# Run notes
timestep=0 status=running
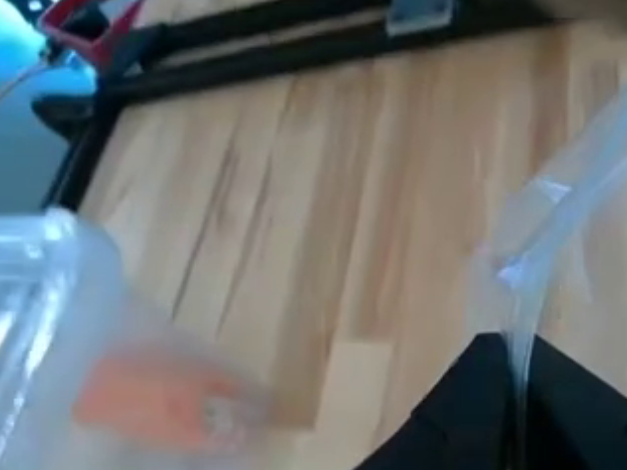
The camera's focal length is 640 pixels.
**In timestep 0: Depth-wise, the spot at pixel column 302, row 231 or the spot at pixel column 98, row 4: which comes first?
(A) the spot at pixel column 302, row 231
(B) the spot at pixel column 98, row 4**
(A)

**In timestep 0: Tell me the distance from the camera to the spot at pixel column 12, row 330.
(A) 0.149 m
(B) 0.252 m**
(B)

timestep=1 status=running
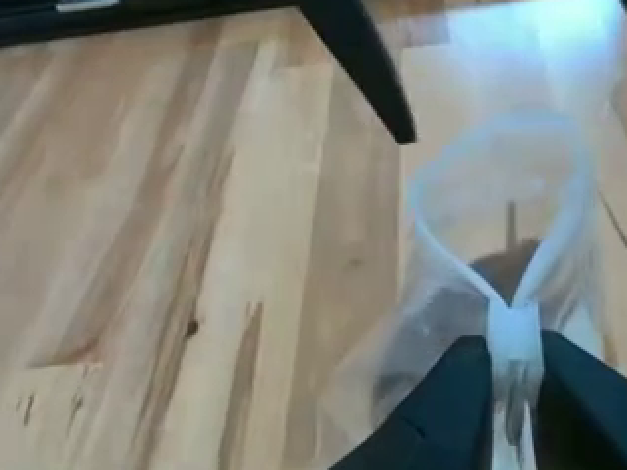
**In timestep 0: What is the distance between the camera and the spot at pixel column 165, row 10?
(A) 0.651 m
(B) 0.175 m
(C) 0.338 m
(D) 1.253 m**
(A)

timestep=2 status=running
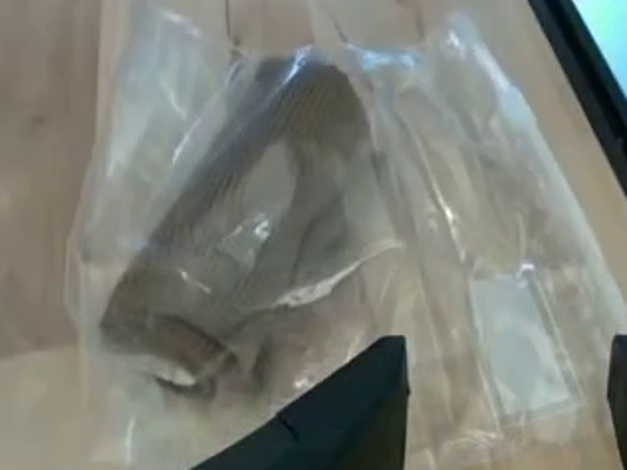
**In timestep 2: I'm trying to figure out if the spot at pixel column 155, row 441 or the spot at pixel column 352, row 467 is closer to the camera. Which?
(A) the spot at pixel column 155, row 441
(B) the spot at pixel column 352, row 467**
(B)

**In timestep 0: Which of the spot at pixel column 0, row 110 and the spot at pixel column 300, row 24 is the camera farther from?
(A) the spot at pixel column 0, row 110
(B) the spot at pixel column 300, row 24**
(A)

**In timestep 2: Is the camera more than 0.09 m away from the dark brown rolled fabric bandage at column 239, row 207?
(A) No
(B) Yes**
(B)

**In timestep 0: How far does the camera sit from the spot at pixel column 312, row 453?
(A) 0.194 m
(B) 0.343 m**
(B)

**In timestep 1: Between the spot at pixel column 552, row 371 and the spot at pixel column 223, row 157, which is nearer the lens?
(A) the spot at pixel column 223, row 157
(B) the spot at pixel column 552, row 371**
(B)

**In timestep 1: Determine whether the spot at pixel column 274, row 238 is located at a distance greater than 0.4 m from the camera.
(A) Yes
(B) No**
(B)

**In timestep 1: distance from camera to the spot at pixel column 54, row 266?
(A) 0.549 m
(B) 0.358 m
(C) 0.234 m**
(B)

